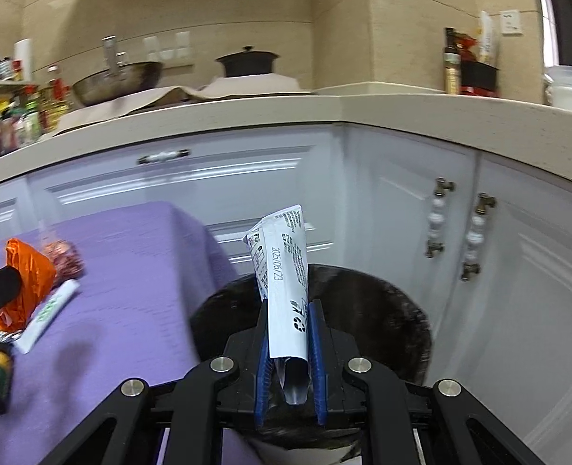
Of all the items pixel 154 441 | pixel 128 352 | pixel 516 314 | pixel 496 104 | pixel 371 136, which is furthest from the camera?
pixel 371 136

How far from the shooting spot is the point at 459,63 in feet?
1.935

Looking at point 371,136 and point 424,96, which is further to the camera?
point 371,136

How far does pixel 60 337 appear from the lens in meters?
0.184

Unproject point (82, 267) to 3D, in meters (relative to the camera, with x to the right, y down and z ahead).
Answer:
(-0.235, 0.040, 0.273)

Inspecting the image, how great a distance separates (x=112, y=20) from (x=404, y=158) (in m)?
1.226

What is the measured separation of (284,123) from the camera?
0.609 metres

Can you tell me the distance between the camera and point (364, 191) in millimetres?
626

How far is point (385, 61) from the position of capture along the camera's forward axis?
2.168ft

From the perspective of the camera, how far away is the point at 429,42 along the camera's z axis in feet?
2.149

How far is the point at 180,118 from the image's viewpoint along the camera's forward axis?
543 mm

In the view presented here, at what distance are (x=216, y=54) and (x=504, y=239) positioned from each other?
1133 mm

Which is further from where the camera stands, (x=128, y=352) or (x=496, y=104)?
(x=496, y=104)

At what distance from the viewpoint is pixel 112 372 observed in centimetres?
16.1

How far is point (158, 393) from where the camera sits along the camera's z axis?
2.70 inches

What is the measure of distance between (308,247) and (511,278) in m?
0.540

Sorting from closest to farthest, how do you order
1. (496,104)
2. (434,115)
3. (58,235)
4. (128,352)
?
(128,352) → (496,104) → (434,115) → (58,235)

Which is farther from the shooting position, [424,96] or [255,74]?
[255,74]

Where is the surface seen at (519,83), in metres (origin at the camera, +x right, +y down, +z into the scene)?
(0.699, -0.453, 0.577)

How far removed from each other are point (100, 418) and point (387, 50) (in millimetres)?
870

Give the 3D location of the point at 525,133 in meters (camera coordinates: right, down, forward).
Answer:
(0.225, -0.096, 0.194)

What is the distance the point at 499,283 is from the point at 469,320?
0.084m

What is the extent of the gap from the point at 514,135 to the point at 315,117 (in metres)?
0.457
